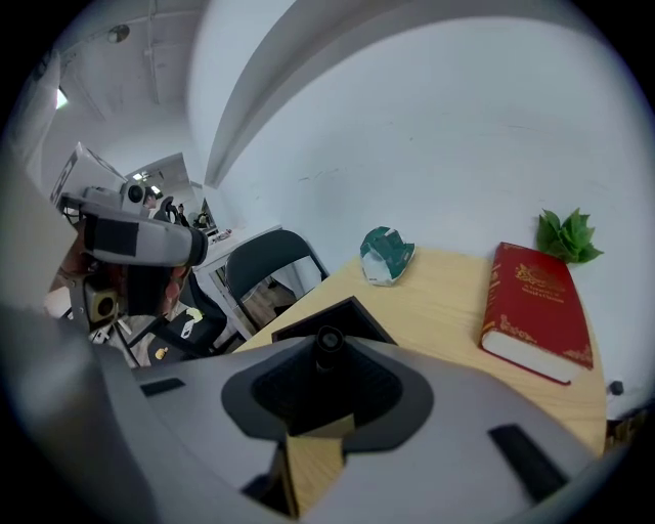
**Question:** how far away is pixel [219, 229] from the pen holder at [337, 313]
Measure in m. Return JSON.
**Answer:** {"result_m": 2.96}

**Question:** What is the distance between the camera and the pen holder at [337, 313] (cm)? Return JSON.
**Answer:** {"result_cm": 15}

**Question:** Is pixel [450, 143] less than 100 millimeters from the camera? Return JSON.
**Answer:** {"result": false}

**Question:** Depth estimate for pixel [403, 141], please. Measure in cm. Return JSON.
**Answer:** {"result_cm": 31}

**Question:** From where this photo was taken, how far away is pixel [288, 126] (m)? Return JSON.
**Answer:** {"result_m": 0.52}

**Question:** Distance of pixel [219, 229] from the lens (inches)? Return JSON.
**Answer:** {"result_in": 91}

